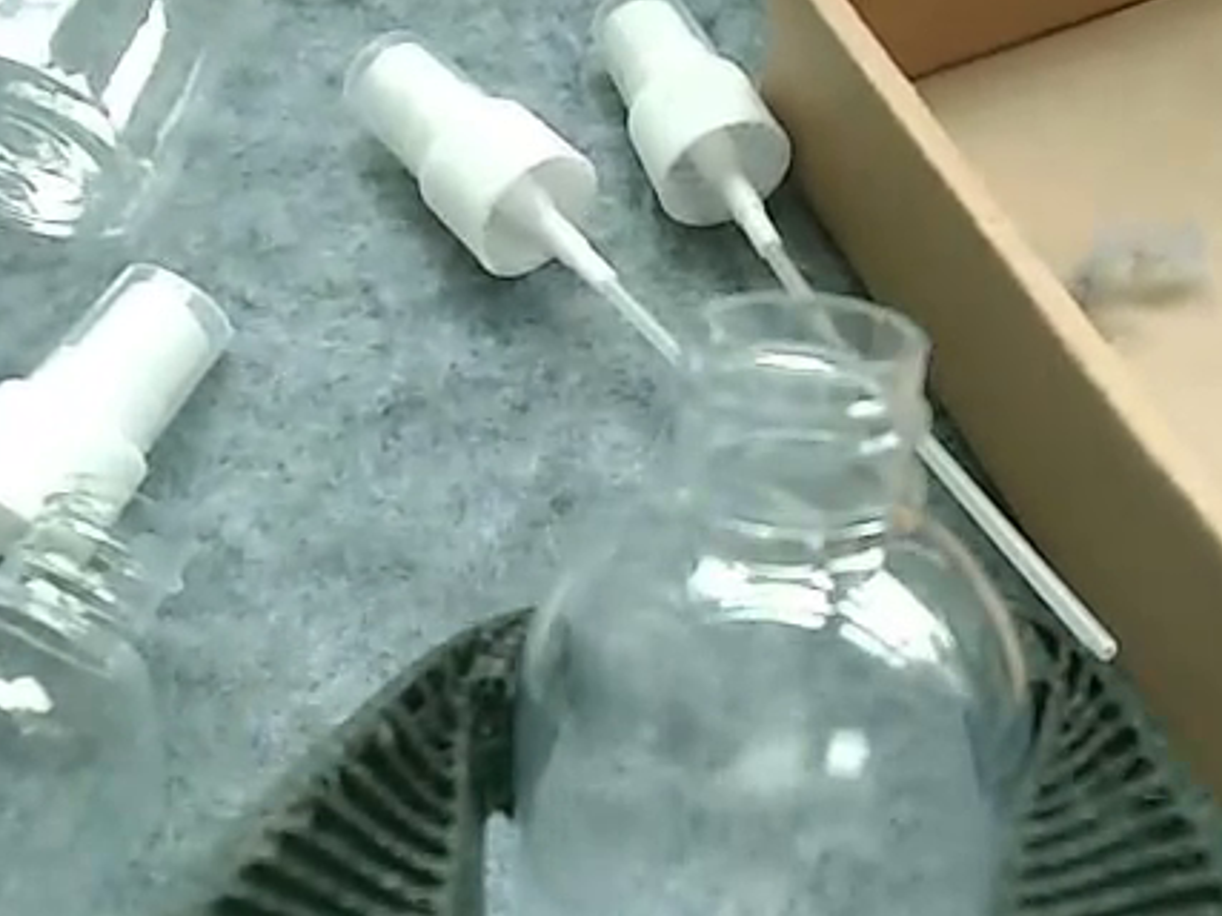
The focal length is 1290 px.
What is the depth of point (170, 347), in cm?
18.0
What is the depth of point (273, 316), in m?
0.20
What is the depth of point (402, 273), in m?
0.20
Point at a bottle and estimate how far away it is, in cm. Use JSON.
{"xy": [771, 751], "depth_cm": 10.3}
